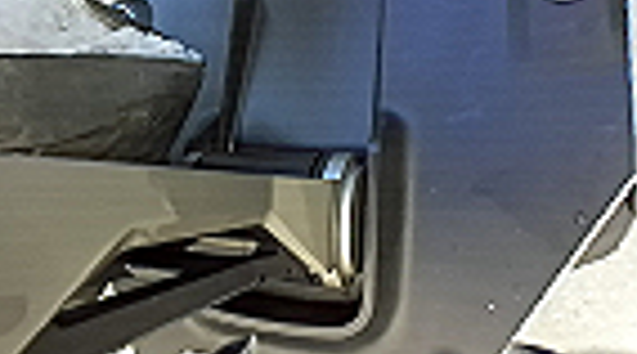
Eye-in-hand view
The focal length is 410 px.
Q1. Work out how far pixel (414, 51) is from the camera's viewpoint. [cm] Return JSON.
A1. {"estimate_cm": 39.8}

Q2. How far is pixel (154, 315) from where the picture was taken? [cm] Return JSON.
A2. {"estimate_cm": 18.1}

Q3. Pixel (298, 266) — depth? [cm] Return JSON.
A3. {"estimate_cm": 29.8}

Q4. am i right that pixel (253, 64) is further from camera than pixel (15, 230)
Return JSON.
A4. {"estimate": true}

Q5. Which is nearer to the camera, would you say: pixel (334, 56) or pixel (625, 311)? Return JSON.
A5. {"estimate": "pixel (334, 56)"}

